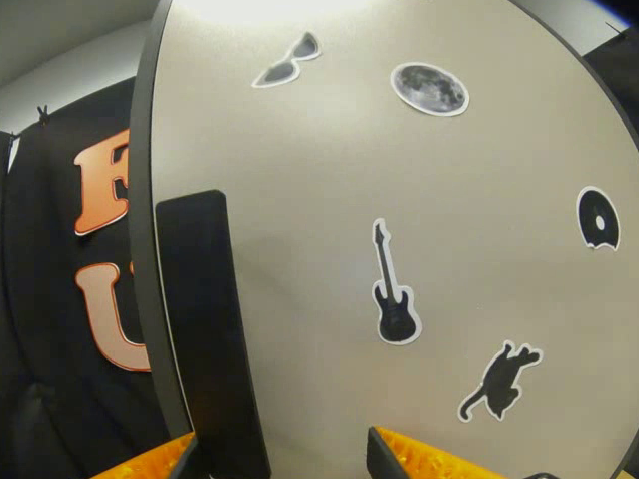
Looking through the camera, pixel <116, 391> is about 676 millimetres away.
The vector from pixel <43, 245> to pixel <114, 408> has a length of 589 millimetres.
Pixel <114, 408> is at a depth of 666 millimetres.
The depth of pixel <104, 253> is 726 millimetres.
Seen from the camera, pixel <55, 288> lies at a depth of 705 millimetres.
